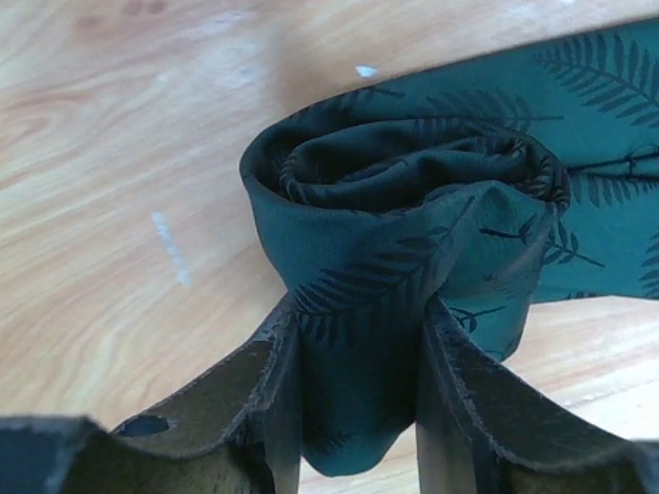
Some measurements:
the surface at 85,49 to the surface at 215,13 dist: 0.033m
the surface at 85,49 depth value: 0.150m
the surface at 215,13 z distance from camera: 0.145m
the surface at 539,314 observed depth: 0.177m
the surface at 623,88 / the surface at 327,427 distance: 0.104m
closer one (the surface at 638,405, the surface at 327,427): the surface at 327,427
